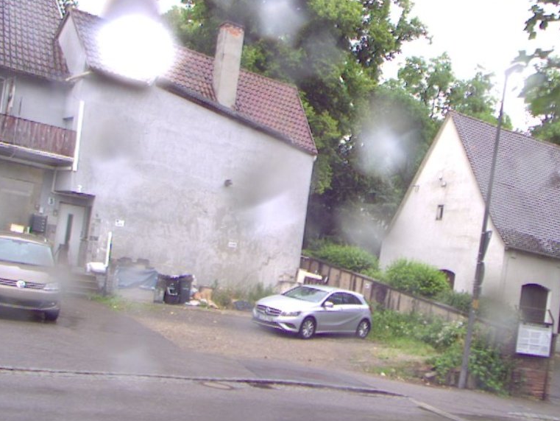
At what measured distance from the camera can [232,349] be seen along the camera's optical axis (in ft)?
54.4

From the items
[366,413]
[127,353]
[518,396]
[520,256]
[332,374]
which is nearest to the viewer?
[366,413]

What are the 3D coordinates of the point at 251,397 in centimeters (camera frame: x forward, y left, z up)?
(1091, 44, -274)

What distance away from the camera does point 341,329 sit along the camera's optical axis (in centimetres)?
2122

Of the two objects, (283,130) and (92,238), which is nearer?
(92,238)

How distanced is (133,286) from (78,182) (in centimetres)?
438

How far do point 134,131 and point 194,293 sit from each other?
5878 millimetres

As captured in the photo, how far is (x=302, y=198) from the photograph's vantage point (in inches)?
1145

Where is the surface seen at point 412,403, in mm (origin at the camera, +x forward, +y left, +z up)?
(13533, -2548, -3552)

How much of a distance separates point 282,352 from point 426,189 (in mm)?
19863

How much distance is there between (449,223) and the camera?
3360 cm

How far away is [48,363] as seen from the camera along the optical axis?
1065 cm

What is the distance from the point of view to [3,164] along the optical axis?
82.7 ft

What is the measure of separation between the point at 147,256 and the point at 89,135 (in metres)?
4.44

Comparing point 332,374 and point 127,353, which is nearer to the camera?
point 127,353

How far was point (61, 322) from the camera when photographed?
16000mm

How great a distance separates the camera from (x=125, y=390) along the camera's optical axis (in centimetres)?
954

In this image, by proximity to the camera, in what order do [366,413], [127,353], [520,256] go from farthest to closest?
[520,256] > [127,353] > [366,413]

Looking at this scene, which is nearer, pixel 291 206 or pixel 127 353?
pixel 127 353

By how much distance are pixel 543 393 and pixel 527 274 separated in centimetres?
1229

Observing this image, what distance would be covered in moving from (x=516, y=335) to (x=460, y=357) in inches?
64.1

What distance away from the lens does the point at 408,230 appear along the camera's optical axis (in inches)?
1437

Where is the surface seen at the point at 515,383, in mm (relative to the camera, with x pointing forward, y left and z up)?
(18921, -6343, -4472)
